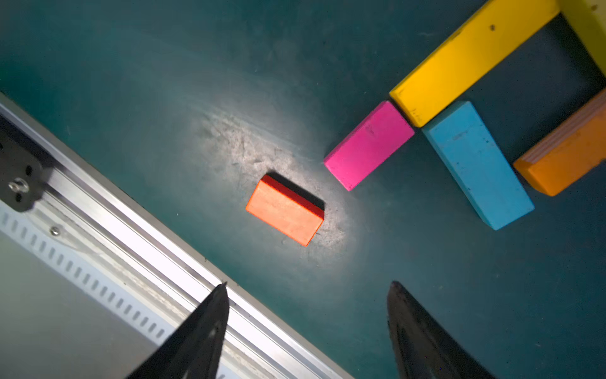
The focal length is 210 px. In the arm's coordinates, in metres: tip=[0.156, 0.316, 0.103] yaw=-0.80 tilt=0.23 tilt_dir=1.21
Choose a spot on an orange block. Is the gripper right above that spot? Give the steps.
Orange block: pixel (274, 203)
Going straight down, the gripper lands at: (313, 221)
Gap right in the image ≈ -0.031 m
Gap up in the image ≈ 0.014 m
Image right, in the arm's axes = (cos(yaw), sin(yaw)) = (cos(-0.80), sin(-0.80)) = (0.697, -0.717)
Image up, in the arm's axes = (-sin(yaw), cos(yaw)) = (0.717, 0.697)
Move = gap right × image right + gap up × image up = -0.031 × (0.697, -0.717) + 0.014 × (0.717, 0.697) = (-0.012, 0.032) m
Target = tip + move = (0.156, 0.316) + (-0.012, 0.032) = (0.144, 0.348) m
Length of the move = √((-0.012)² + 0.032²) = 0.034 m
Lined up (within 0.02 m)? 0.034 ≥ 0.02, so no
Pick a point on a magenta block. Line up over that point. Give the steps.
Magenta block: pixel (382, 133)
Going straight down, the gripper lands at: (313, 221)
Gap right in the image ≈ 0.048 m
Gap up in the image ≈ 0.066 m
Image right, in the arm's axes = (cos(yaw), sin(yaw)) = (cos(-0.80), sin(-0.80)) = (0.697, -0.717)
Image up, in the arm's axes = (-sin(yaw), cos(yaw)) = (0.717, 0.697)
Move = gap right × image right + gap up × image up = 0.048 × (0.697, -0.717) + 0.066 × (0.717, 0.697) = (0.081, 0.012) m
Target = tip + move = (0.156, 0.316) + (0.081, 0.012) = (0.237, 0.328) m
Length of the move = √(0.081² + 0.012²) = 0.082 m
Lined up to begin with (within 0.02 m)? 0.082 ≥ 0.02, so no
